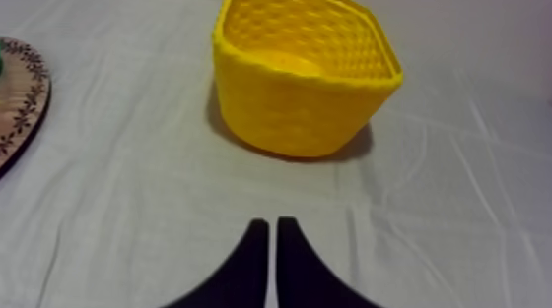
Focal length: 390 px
(1) Range to pixel (59, 18)? No need to be exact. Answer in a sentence.
Solution: Measured from the camera, pixel (59, 18) is 47 centimetres away.
(2) Guess how far pixel (138, 166) is from the lens. No need to be exact. Answer in a sentence.
Solution: Relative to the camera, pixel (138, 166) sits at a depth of 33 centimetres.
(3) I want to know how far pixel (319, 52) is from pixel (151, 64). No need to be exact. Answer in a sentence.
Solution: The estimated distance from pixel (151, 64) to pixel (319, 52) is 22 centimetres.
(4) Which has more distance from the camera: pixel (397, 34) or pixel (319, 52)? Answer in a sentence.
Solution: Depth comparison of pixel (319, 52) and pixel (397, 34): the farther is pixel (397, 34).
(5) Less than 24 centimetres between the lens and pixel (257, 14)?
Solution: No.
(6) In this picture, how far from the camera is pixel (338, 152)? No need to be exact. Answer in a sentence.
Solution: The distance from the camera to pixel (338, 152) is 40 centimetres.
